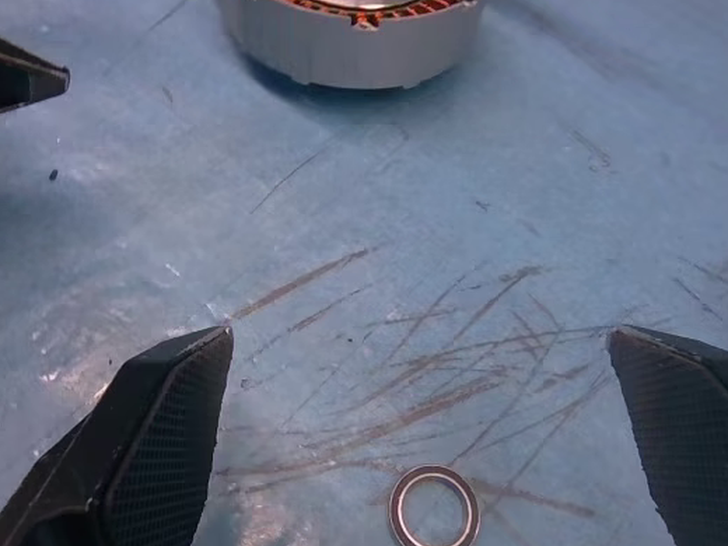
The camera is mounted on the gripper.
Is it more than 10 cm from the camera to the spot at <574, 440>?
yes
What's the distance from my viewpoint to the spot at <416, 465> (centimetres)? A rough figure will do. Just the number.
13
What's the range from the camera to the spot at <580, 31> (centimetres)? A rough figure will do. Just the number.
23
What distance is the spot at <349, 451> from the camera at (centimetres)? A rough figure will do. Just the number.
13
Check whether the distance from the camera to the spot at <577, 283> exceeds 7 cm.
yes
